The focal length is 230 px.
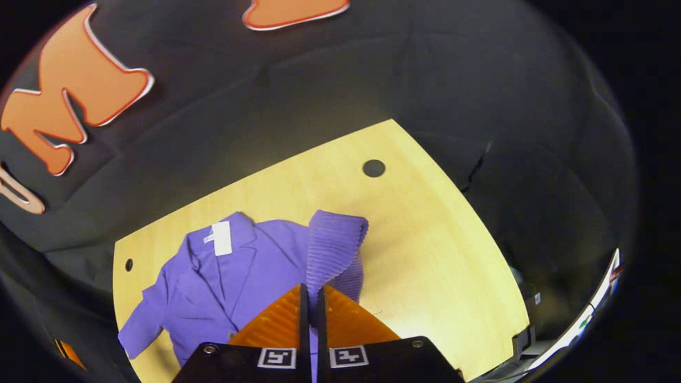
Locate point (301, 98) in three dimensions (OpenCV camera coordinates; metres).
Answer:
(-0.069, -0.204, 0.391)

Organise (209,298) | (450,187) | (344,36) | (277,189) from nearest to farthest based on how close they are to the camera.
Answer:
(344,36) < (209,298) < (450,187) < (277,189)

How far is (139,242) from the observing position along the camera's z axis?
485 millimetres

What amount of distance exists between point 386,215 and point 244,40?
0.431 metres

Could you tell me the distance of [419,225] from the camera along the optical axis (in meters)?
0.416

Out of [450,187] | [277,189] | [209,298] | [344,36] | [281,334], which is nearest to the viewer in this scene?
[281,334]

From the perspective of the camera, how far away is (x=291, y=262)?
1.301 ft

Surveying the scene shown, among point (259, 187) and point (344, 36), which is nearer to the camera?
point (344, 36)

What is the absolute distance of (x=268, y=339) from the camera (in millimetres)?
69

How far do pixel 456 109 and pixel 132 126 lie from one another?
2.585 ft

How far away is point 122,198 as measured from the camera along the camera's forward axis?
358 mm

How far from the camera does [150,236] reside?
494mm

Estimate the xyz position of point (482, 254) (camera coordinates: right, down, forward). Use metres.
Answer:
(0.282, 0.132, 0.352)

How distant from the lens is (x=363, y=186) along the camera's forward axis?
49.1cm

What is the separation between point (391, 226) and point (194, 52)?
0.478m

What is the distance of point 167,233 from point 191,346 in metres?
0.381

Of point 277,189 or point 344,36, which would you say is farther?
point 277,189

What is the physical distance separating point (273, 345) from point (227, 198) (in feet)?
1.771

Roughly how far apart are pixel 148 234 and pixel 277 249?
1.597 feet

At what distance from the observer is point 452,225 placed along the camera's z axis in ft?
1.319

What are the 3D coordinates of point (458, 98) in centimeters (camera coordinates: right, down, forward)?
(35.2, -30.1, 52.6)

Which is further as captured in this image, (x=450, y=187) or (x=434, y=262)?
(x=450, y=187)

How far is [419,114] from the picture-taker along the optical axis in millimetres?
567
